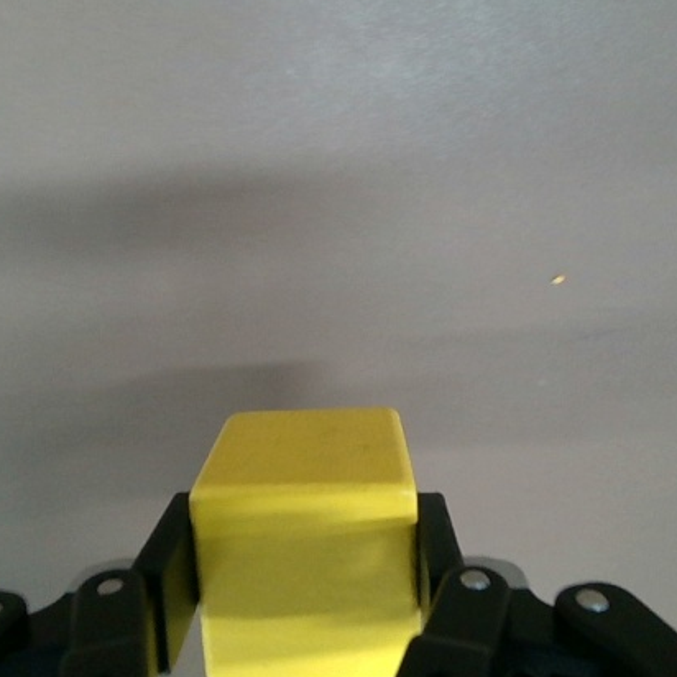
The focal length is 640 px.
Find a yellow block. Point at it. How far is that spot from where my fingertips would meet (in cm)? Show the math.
Where the fingertips would meet: at (309, 523), depth ≈ 16.4 cm
Yellow block: at (304, 495), depth ≈ 13.1 cm
Ahead = object depth - fingertip depth = 13.1 - 16.4 = -3.3 cm
Right of the fingertips ≈ 0.1 cm
Down from the fingertips ≈ -1.8 cm
Straight-line distance = √(ahead² + right² + down²) = √((-3.3)² + 0.1² + (-1.8)²) = 3.8 cm
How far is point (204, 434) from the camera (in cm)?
25.8
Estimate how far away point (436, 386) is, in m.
0.26
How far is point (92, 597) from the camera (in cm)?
11.1
